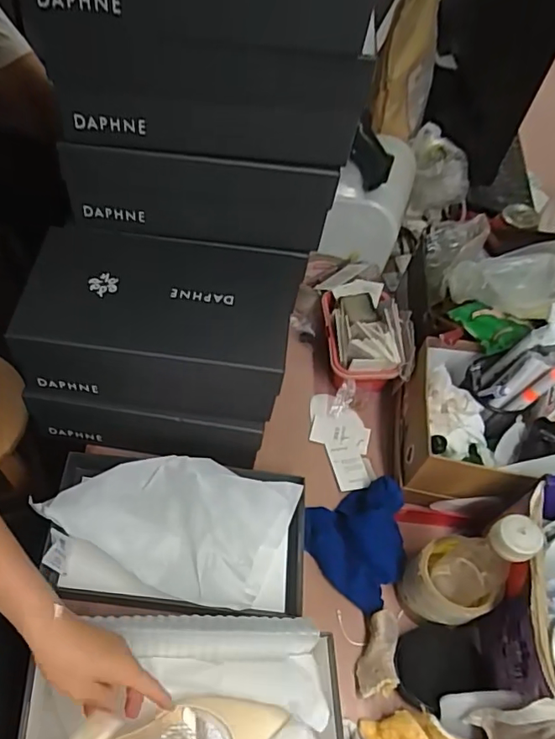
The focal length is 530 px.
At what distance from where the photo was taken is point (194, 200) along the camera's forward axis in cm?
64.9

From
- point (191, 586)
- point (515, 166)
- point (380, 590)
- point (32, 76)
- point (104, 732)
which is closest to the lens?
point (104, 732)

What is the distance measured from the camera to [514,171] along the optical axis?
1.061 meters

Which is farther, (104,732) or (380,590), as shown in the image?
(380,590)

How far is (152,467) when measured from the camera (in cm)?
60.2

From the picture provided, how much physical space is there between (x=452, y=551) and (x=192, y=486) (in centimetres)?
30.2

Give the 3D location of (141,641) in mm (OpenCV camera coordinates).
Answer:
(-133, 269, 458)

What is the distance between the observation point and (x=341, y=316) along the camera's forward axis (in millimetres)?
821

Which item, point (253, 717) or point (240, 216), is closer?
point (253, 717)

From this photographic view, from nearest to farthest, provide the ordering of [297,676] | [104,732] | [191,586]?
[104,732], [297,676], [191,586]

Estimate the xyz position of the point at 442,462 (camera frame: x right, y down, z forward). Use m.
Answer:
(0.181, 0.115, 0.625)

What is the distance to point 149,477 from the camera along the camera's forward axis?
1.973 feet

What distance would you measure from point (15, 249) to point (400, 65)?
105.8 centimetres

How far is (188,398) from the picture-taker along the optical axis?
0.614 m

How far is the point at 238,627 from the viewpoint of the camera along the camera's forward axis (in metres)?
0.482

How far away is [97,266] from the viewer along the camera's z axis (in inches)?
24.50

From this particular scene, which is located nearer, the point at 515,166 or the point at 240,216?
the point at 240,216

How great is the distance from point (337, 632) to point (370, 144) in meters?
0.708

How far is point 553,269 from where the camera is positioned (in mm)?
784

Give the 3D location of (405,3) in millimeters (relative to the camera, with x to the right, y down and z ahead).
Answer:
(155, -471, 906)

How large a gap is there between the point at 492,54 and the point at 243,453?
0.830m

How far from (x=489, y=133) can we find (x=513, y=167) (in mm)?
71

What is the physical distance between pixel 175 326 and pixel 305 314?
1.089 feet
